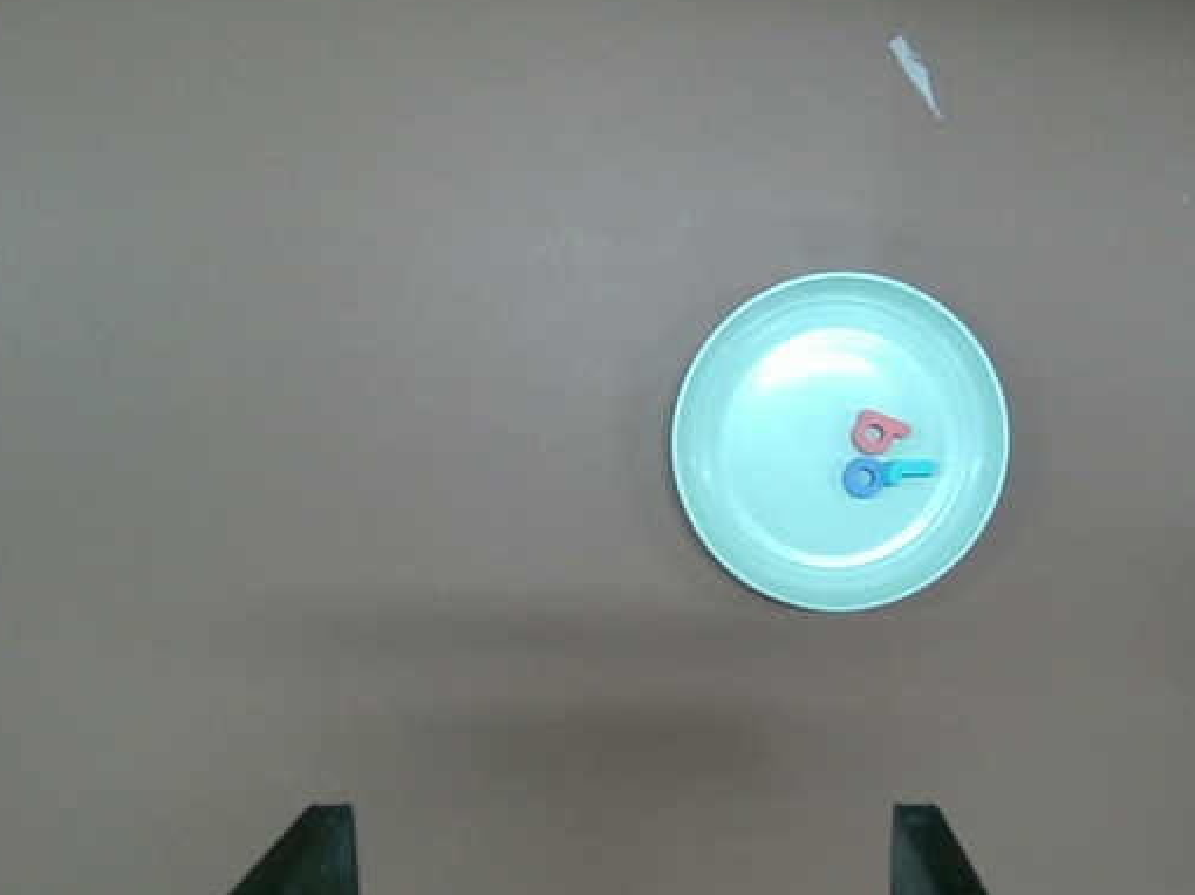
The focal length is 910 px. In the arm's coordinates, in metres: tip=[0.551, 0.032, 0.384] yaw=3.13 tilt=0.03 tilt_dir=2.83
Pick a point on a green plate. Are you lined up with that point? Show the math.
Green plate: at (734, 530)
Where the gripper would land: (647, 520)
Gap right in the image ≈ 0.052 m
Gap up in the image ≈ -0.006 m
Image right, in the arm's axes = (cos(yaw), sin(yaw)) = (cos(3.13), sin(3.13)) = (-1.000, 0.012)
Image up, in the arm's axes = (-sin(yaw), cos(yaw)) = (-0.012, -1.000)
Move = gap right * image right + gap up * image up = 0.052 * (-1.000, 0.012) + (-0.006) * (-0.012, -1.000) = (-0.052, 0.007) m
Target = tip + move = (0.551, 0.032) + (-0.052, 0.007) = (0.499, 0.039) m
Distance to move = sqrt((-0.052)^2 + 0.007^2) = 0.052 m
Lined up (within 0.02 m)? 0.052 >= 0.02, so no
